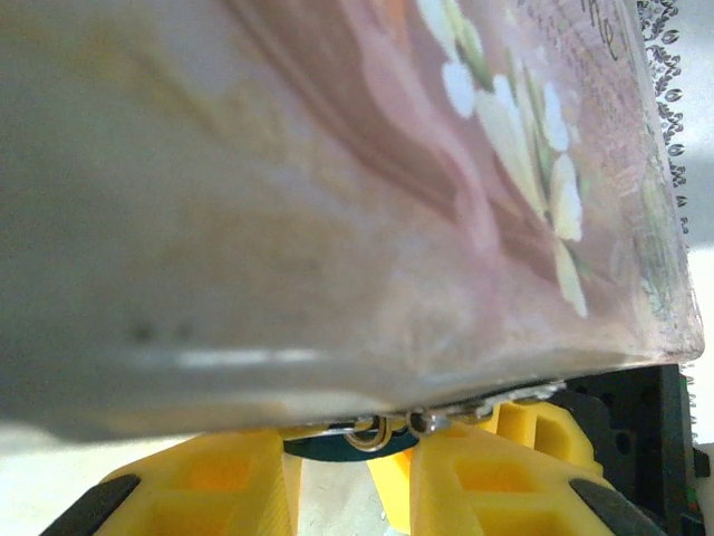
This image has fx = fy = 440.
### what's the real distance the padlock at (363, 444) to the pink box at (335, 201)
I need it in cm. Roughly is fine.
Just about 5 centimeters.

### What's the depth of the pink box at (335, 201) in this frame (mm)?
Close to 55 millimeters.

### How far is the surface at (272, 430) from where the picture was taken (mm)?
About 78 millimeters.

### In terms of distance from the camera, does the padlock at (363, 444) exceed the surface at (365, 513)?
No.

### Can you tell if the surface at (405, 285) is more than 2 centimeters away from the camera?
Yes.

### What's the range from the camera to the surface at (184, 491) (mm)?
Depth: 60 millimeters.

